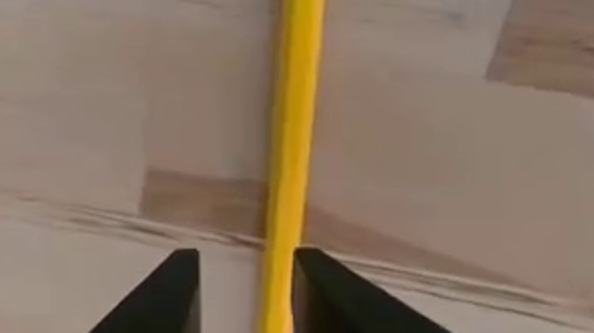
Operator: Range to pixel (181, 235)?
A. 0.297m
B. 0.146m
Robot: B
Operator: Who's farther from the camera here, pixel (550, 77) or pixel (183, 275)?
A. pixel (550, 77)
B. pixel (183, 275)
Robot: A
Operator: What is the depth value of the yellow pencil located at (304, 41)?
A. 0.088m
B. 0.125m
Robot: B
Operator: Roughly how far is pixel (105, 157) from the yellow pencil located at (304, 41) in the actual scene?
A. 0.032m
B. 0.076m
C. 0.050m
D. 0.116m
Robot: C
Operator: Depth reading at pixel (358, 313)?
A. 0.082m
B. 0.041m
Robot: A
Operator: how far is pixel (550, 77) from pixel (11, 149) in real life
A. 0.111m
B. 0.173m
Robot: A
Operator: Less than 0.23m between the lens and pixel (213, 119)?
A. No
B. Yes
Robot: B
